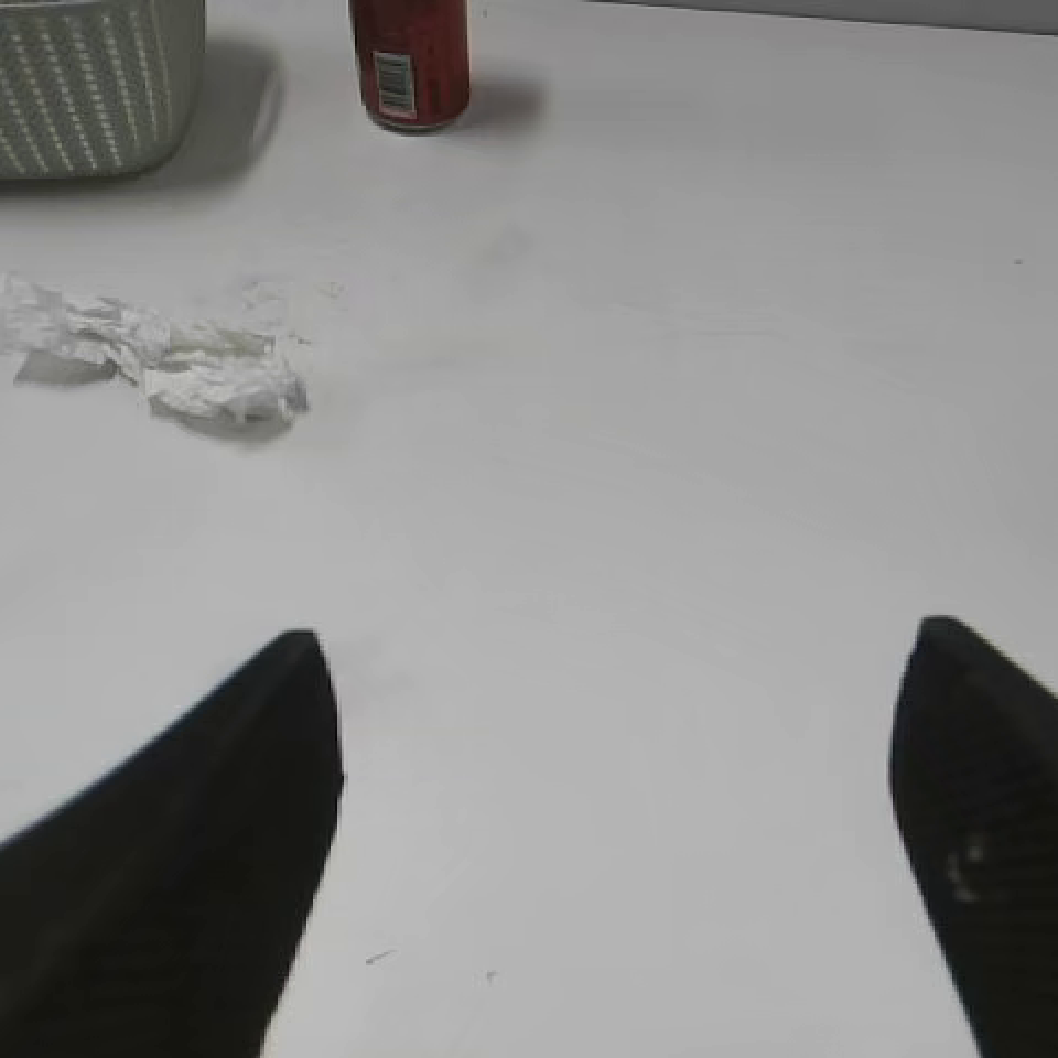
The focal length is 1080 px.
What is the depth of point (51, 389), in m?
0.422
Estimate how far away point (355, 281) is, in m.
0.470
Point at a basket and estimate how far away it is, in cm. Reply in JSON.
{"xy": [45, 89], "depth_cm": 45.0}
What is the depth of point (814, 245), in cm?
50.4
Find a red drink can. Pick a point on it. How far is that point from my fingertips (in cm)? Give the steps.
Where the fingertips would meet: at (624, 715), depth ≈ 12.1 cm
Red drink can: at (413, 42), depth ≈ 50.0 cm
Forward = object depth - fingertip depth = 50.0 - 12.1 = 37.9 cm
Right of the fingertips ≈ -10.1 cm
Down from the fingertips ≈ -23.0 cm
Straight-line distance = √(forward² + right² + down²) = √(37.9² + (-10.1)² + (-23.0)²) = 45.5 cm
